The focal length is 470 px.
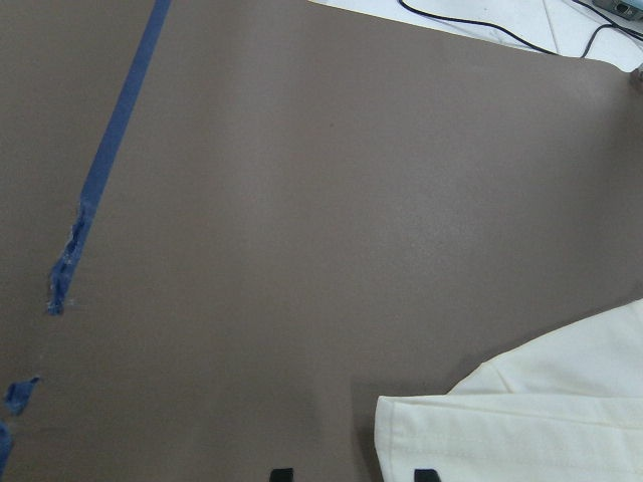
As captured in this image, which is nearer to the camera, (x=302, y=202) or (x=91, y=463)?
(x=91, y=463)

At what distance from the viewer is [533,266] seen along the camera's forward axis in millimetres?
271

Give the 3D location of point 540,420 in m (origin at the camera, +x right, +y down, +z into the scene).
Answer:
(0.106, 0.086, 0.226)

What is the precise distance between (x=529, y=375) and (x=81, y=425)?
0.208m

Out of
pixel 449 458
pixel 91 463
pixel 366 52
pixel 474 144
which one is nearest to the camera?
pixel 91 463

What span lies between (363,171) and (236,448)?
0.541ft

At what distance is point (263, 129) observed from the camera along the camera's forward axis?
279mm

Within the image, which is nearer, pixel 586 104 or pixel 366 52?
pixel 366 52

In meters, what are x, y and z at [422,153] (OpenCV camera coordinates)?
(0.063, -0.057, 0.295)

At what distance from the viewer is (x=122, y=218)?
234 millimetres

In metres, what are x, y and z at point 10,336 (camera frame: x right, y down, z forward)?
(-0.132, 0.040, 0.198)

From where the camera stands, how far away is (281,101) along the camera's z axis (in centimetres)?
29.2

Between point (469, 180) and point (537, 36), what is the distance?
1.269ft

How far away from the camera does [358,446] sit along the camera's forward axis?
0.205m

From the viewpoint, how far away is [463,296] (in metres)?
0.252

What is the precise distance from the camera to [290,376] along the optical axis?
21.4 centimetres

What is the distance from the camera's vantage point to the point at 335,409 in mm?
211

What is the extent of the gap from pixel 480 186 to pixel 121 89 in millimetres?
223

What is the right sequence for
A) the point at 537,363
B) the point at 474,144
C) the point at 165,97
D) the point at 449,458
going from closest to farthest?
the point at 449,458
the point at 537,363
the point at 165,97
the point at 474,144

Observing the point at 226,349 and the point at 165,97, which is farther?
the point at 165,97

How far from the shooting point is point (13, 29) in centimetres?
27.7

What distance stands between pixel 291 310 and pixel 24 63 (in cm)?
21.1

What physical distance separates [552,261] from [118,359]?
0.782 ft
